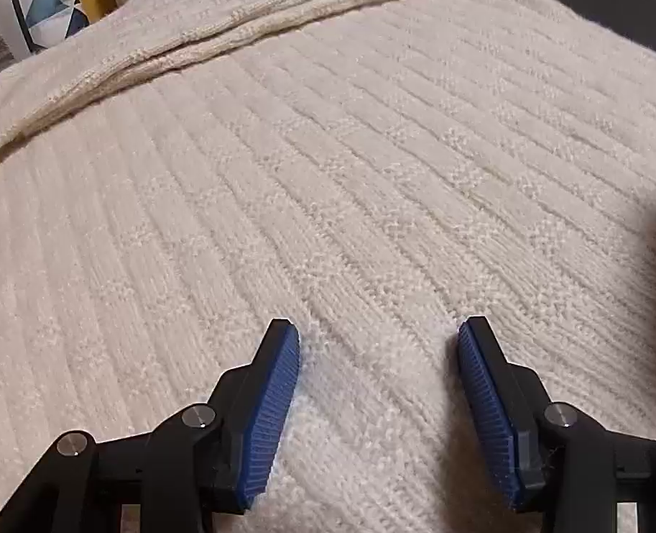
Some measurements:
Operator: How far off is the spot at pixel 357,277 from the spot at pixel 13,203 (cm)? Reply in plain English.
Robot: Taking depth into account, the spot at pixel 13,203 and the spot at pixel 357,277 are 19.4 cm apart.
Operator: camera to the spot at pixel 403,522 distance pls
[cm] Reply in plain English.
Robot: The spot at pixel 403,522 lies at roughly 9.5 cm from the camera.
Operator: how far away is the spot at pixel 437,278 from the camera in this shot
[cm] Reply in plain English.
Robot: The spot at pixel 437,278 appears at a camera distance of 13.9 cm.
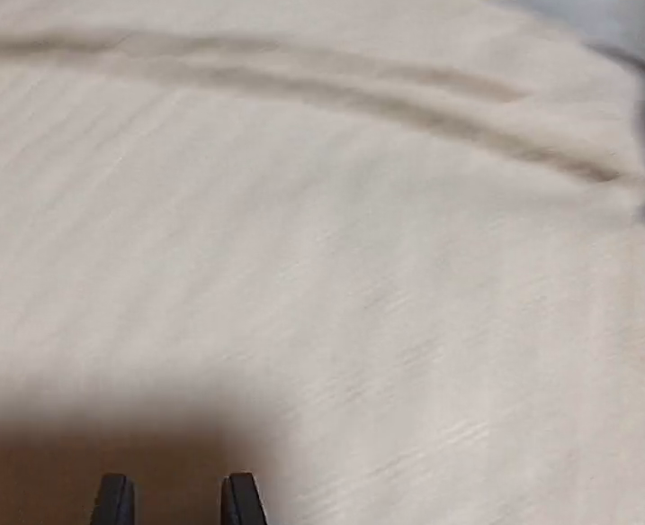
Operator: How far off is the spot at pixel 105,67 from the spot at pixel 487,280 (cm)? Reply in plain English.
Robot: Taking depth into account, the spot at pixel 487,280 and the spot at pixel 105,67 are 19.7 cm apart.
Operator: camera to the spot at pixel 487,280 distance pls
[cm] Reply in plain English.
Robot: The spot at pixel 487,280 lies at roughly 17.7 cm from the camera.
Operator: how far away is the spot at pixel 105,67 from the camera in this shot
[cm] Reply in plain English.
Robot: The spot at pixel 105,67 appears at a camera distance of 24.6 cm.
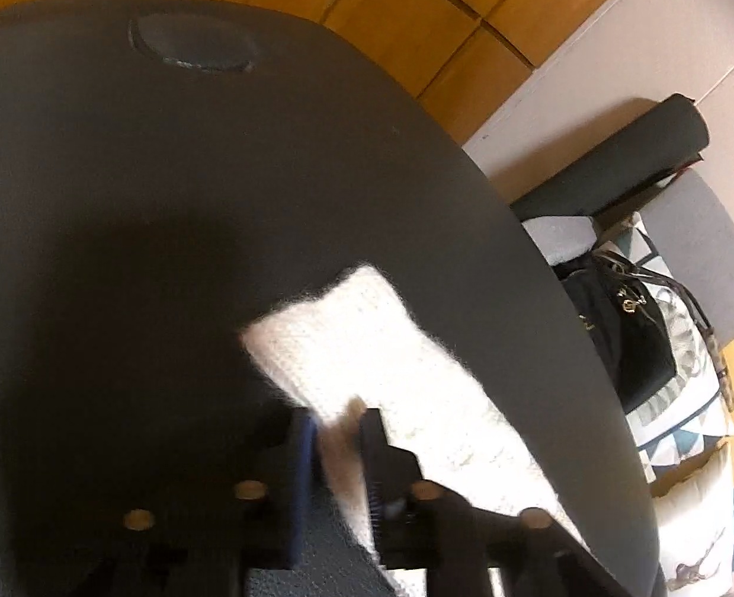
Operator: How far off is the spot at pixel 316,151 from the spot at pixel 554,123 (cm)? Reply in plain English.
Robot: Taking depth into account, the spot at pixel 554,123 and the spot at pixel 316,151 are 102.3 cm apart.
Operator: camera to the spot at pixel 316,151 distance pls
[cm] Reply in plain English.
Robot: The spot at pixel 316,151 lies at roughly 21.0 cm from the camera.
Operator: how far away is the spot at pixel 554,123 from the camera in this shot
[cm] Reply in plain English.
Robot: The spot at pixel 554,123 appears at a camera distance of 90.7 cm.
